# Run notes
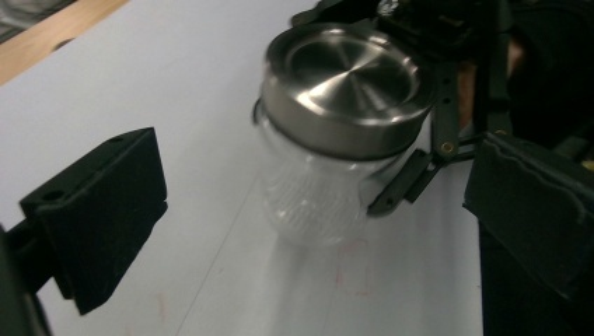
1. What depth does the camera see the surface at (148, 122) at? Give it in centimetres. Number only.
31.3
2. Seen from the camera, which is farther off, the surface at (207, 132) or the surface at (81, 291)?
surface at (207, 132)
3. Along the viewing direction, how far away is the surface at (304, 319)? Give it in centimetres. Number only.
21.4
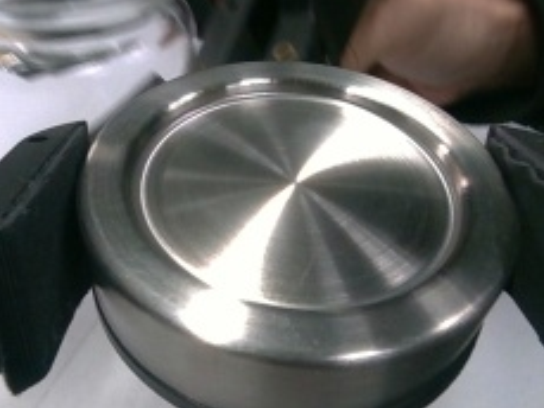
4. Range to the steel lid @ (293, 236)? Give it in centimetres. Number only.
8.6
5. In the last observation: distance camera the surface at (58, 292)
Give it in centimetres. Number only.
8.4
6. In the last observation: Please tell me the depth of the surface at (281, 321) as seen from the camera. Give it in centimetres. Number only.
7.4
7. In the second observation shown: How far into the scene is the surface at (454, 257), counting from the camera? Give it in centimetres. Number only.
8.4
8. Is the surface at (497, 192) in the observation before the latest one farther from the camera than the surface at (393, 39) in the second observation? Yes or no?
No
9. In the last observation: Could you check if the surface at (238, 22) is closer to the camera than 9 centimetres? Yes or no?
No
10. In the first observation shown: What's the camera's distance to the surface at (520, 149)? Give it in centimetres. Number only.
7.1
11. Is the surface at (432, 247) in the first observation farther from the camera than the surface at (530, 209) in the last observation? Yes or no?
Yes
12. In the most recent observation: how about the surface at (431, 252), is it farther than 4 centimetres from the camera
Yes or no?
Yes
